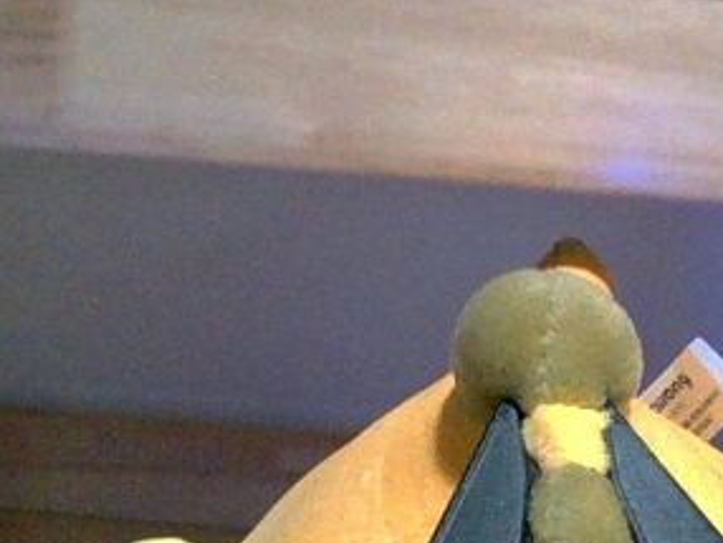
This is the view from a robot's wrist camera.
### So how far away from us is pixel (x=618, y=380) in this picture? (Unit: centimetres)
10.1 centimetres.

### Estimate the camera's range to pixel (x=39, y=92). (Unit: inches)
Roughly 10.7 inches.

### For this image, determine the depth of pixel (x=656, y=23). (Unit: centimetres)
It's about 24.8 centimetres away.

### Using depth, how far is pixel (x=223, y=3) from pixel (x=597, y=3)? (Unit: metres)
It's about 0.096 metres.

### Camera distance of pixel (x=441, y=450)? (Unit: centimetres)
Roughly 11.1 centimetres.

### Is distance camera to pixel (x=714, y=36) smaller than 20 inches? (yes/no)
Yes

